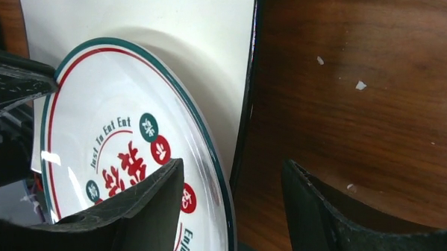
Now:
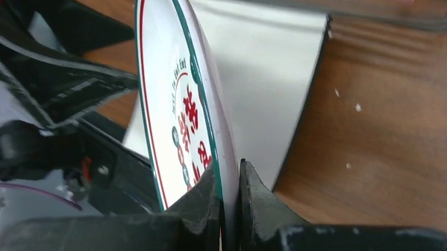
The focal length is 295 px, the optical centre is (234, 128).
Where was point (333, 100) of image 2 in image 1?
[317, 78]
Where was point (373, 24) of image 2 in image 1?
out of view
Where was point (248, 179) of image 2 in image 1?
on the gripper
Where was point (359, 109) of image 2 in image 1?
[362, 89]
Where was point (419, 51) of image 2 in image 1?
out of view
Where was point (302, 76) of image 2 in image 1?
[228, 49]
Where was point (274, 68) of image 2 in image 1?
[179, 37]
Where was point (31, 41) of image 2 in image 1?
out of view
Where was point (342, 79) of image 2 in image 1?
[328, 33]
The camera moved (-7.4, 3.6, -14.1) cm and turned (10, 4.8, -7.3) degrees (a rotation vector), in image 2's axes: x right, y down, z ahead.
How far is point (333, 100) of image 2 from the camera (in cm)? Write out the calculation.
Same point in image 1: (317, 78)
Lens distortion: small
With the camera's turn undone = (317, 78) rotated by (-10, -4.8, 7.3) degrees = (292, 139)
Disparity in x = 292 - 333 = -41 px
Pixels from centre = 292 - 234 = 58 px
Depth = (focal length * move right - pixels from centre * move ahead) / disparity = (295 * (-7.4) - 58 * (-14.1)) / (-41) = (-2183 - (-817.8)) / (-41) = -1365.2 / (-41) = 33.3 cm
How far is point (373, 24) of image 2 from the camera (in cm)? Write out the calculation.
Same point in image 1: out of view, so can't triangulate
Depth ~ 30.1 cm
